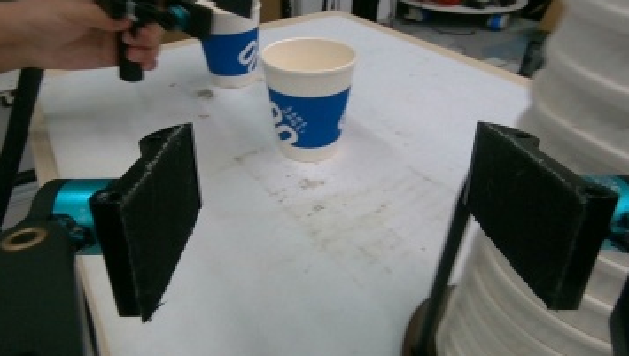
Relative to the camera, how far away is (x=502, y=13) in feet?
9.356

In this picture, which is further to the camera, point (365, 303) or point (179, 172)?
point (365, 303)

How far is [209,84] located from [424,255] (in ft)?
1.116

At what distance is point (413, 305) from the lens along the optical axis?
237 mm

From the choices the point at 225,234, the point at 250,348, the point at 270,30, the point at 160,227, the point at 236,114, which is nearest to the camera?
the point at 160,227

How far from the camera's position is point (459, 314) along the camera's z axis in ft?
0.562

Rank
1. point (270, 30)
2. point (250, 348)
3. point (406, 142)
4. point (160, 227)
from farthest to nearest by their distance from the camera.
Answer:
point (270, 30)
point (406, 142)
point (250, 348)
point (160, 227)

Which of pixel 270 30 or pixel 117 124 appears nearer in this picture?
pixel 117 124

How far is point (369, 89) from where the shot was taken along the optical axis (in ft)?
1.541

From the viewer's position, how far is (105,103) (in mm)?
435

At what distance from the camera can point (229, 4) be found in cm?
35.0

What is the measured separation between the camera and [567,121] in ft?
0.338

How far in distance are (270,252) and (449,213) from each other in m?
0.140

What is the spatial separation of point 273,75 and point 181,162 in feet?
0.723

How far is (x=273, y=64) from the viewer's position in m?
0.328

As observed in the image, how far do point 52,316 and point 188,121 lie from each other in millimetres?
378

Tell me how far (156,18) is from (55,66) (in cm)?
13.9

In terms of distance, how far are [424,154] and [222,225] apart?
0.196 meters

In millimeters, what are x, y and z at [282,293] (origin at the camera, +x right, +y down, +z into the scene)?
(-20, 72, 242)

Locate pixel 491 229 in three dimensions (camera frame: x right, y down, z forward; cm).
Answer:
(4.5, 1.3, 9.9)

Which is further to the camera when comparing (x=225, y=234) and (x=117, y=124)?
(x=117, y=124)

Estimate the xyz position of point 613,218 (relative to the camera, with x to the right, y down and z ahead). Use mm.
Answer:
(57, 8, 75)

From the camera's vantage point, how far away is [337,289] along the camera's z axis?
0.245m
